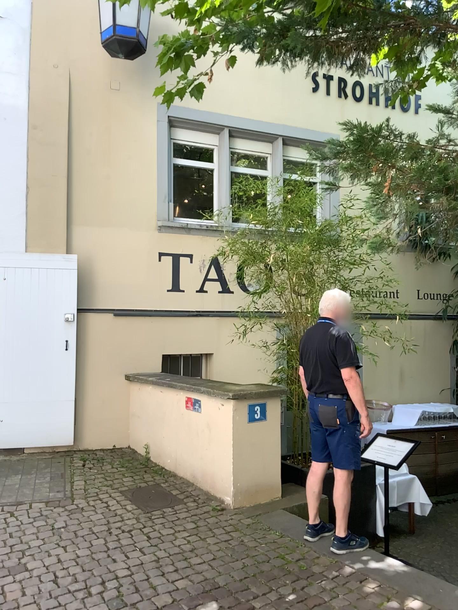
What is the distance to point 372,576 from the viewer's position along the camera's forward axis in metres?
2.98

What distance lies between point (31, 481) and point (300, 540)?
2.55 meters

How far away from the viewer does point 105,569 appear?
10.2 ft

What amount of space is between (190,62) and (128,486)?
378cm

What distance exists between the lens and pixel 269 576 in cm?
302

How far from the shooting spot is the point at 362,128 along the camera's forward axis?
2.20m

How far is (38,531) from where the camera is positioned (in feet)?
12.0

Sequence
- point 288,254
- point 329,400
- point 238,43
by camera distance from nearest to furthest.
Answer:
point 329,400 < point 238,43 < point 288,254

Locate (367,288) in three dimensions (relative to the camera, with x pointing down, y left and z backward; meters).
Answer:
(-0.15, -1.35, -4.99)

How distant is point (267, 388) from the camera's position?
14.8 feet

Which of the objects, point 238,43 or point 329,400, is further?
point 238,43

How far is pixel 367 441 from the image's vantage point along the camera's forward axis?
3486 millimetres

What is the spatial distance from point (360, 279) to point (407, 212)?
2.50m

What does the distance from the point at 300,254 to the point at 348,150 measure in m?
2.55

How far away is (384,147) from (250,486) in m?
3.04

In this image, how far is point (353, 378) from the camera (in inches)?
132

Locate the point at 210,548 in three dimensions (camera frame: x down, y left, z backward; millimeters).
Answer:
(1639, 134, -3404)

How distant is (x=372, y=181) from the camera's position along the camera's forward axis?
239 cm

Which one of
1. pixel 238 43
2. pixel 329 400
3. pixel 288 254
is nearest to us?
pixel 329 400

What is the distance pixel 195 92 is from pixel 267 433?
3045 mm

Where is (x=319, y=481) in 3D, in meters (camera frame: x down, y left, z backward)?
(1.26, -0.63, -3.59)
